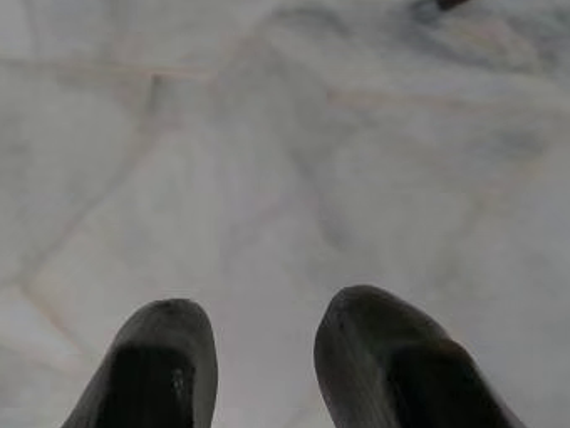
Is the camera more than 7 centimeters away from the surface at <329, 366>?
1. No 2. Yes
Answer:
2
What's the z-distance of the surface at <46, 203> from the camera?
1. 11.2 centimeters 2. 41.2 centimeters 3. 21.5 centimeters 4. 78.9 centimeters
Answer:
4
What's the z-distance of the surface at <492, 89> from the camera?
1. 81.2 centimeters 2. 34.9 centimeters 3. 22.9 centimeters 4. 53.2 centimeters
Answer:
1
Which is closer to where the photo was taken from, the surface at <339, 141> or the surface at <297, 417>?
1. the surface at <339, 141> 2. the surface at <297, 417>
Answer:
2
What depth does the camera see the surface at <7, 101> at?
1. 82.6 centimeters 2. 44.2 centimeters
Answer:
1
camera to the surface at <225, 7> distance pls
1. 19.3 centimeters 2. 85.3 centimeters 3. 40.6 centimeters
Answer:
2
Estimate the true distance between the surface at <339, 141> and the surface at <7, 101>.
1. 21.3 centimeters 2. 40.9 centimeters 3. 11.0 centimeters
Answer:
2
